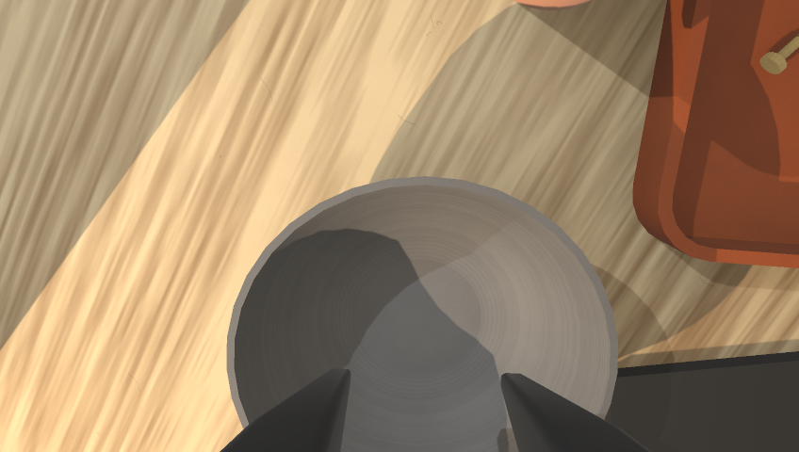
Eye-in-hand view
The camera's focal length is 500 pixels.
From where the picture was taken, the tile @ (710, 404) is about 24.4cm away.
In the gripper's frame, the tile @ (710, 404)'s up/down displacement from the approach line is 6.1cm down.
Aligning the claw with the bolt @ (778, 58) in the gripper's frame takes 14.6cm to the right and 9.9cm up.
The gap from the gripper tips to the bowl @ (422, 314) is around 9.1cm.
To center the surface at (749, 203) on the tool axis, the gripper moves 15.0cm to the right and 3.8cm up.
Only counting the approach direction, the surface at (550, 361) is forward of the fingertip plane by 6.9cm.
